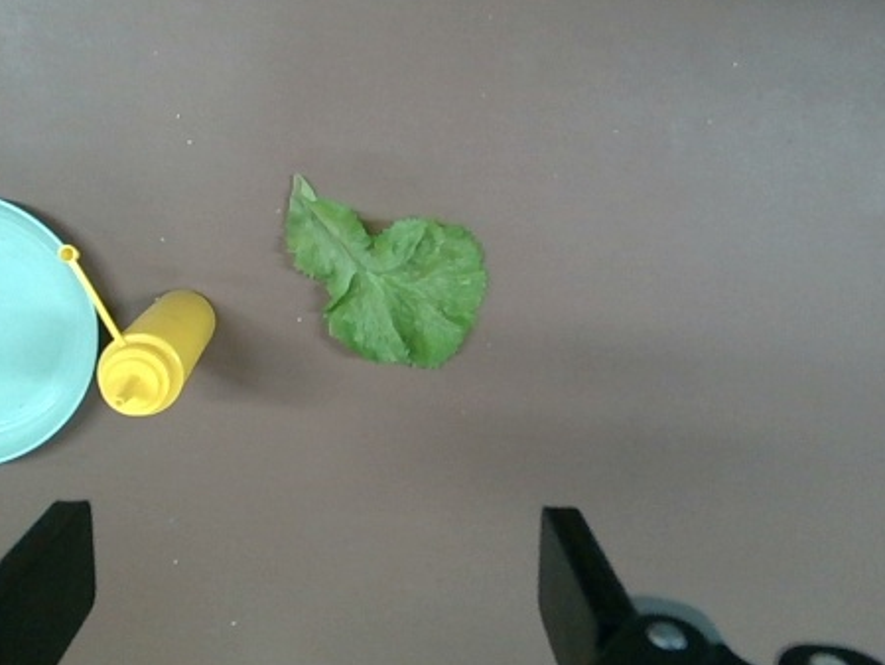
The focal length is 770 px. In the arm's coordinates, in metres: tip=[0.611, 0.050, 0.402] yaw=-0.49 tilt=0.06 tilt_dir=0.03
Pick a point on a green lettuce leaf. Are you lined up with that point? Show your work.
Green lettuce leaf: at (405, 283)
Spot straight below the gripper: (323, 282)
Gap right in the picture ~ 0.060 m
Gap up in the picture ~ -0.001 m
Picture right, in the arm's axes = (cos(yaw), sin(yaw)) = (cos(-0.49), sin(-0.49)) = (0.882, -0.471)
Picture up, in the arm's axes = (-sin(yaw), cos(yaw)) = (0.471, 0.882)
Move = gap right * picture right + gap up * picture up = 0.060 * (0.882, -0.471) + (-0.001) * (0.471, 0.882) = (0.052, -0.029) m
New position = tip + move = (0.611, 0.050) + (0.052, -0.029) = (0.663, 0.021) m
Length of the move = sqrt(0.052**2 + (-0.029)**2) = 0.060 m
Lined up (within 0.02 m)? 0.060 >= 0.02, so no
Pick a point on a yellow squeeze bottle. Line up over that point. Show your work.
Yellow squeeze bottle: at (146, 362)
Spot straight below the gripper: (323, 282)
Gap right in the picture ~ -0.096 m
Gap up in the picture ~ -0.022 m
Picture right, in the arm's axes = (cos(yaw), sin(yaw)) = (cos(-0.49), sin(-0.49)) = (0.882, -0.471)
Picture up, in the arm's axes = (-sin(yaw), cos(yaw)) = (0.471, 0.882)
Move = gap right * picture right + gap up * picture up = -0.096 * (0.882, -0.471) + (-0.022) * (0.471, 0.882) = (-0.095, 0.026) m
New position = tip + move = (0.611, 0.050) + (-0.095, 0.026) = (0.516, 0.076) m
Length of the move = sqrt((-0.095)**2 + 0.026**2) = 0.098 m
Already lined up (within 0.02 m)? 0.098 >= 0.02, so no
